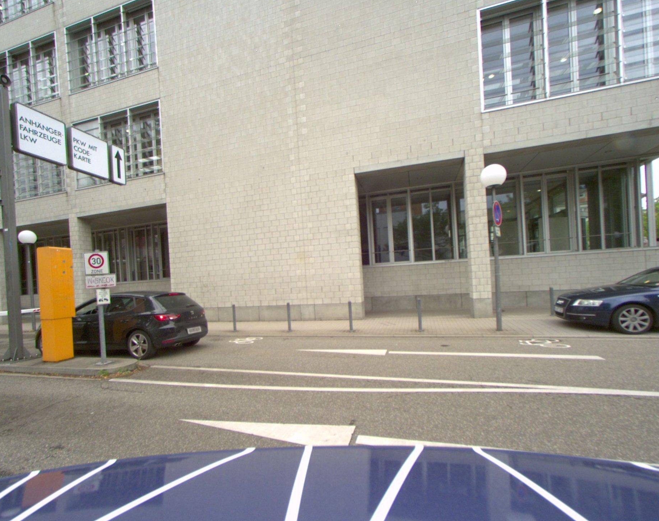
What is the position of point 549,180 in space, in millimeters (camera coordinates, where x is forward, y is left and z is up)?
(14410, -9012, 3235)

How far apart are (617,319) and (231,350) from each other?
843 centimetres

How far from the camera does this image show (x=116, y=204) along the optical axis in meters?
13.3

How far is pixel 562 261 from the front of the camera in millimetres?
11570

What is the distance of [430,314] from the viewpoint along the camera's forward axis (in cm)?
1161

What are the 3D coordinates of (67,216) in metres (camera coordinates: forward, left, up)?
(14.00, 11.69, 1.96)

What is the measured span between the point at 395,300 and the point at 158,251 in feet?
46.3

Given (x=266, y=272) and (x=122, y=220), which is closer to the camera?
(x=266, y=272)

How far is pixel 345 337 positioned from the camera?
336 inches

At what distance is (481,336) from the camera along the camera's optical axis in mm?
7922

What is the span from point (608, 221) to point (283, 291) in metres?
13.0

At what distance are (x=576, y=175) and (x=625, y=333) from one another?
7.01 m

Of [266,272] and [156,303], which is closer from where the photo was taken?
[156,303]

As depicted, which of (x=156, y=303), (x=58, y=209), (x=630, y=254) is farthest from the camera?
(x=58, y=209)

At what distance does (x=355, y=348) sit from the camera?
7345 millimetres

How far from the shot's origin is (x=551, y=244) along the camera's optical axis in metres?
12.0

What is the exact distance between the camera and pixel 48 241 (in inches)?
713

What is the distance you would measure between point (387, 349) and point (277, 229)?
609cm

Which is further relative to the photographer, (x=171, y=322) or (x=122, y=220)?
(x=122, y=220)

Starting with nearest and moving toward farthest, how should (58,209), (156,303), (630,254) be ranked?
1. (156,303)
2. (630,254)
3. (58,209)

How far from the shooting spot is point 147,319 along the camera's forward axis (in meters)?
6.39

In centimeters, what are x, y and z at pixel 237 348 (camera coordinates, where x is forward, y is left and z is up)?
(812, 238, -224)

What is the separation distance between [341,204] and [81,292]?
7536 millimetres
